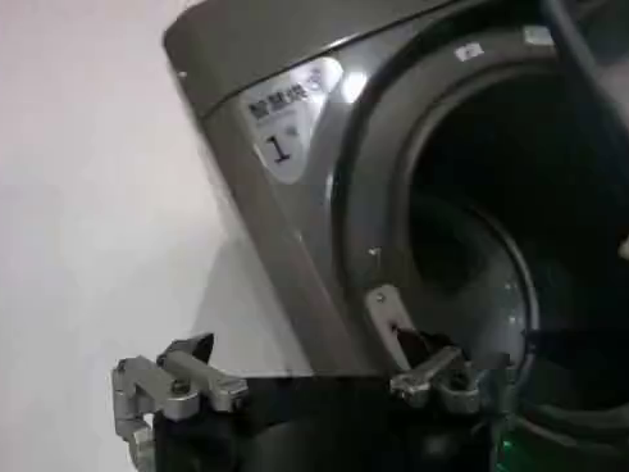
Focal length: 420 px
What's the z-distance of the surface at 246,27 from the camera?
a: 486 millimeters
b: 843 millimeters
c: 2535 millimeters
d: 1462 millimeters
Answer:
a
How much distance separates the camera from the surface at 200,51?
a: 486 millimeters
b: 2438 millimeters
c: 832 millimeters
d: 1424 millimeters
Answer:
a
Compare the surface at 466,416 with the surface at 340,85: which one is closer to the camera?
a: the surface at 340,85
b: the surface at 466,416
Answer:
b
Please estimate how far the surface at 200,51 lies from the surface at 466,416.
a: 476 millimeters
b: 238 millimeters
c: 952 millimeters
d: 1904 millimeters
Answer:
a
